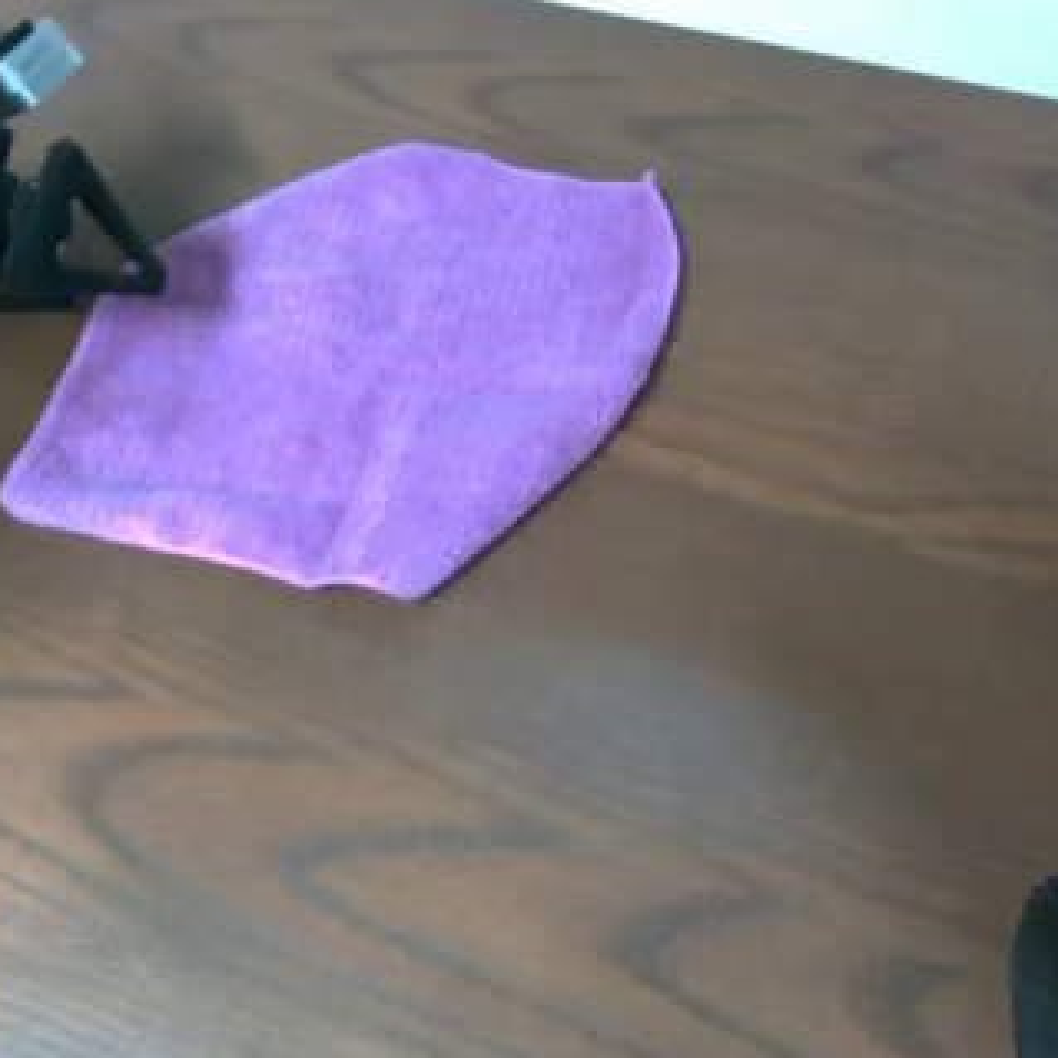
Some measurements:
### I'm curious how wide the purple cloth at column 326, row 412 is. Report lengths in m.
About 0.29 metres

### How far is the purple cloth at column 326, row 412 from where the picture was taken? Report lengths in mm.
About 537 millimetres

